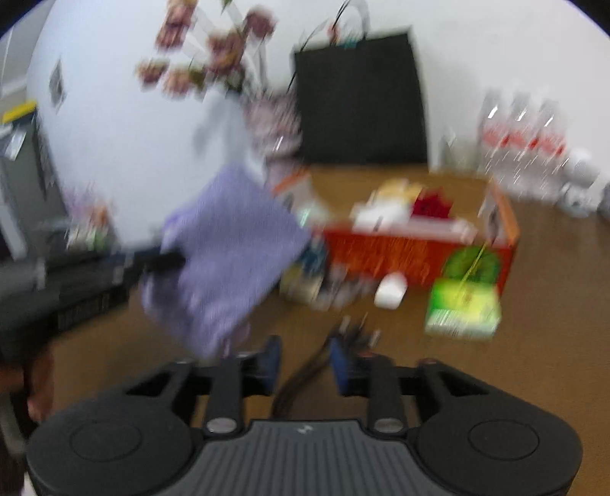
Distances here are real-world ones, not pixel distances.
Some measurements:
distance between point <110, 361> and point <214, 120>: 75.3 centimetres.
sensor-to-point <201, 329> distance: 21.5 centimetres.
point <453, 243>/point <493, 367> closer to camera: Point <493, 367>.
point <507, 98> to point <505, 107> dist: 3.8 centimetres.
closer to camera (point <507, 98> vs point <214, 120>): Point <507, 98>.
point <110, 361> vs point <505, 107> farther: Point <505, 107>.
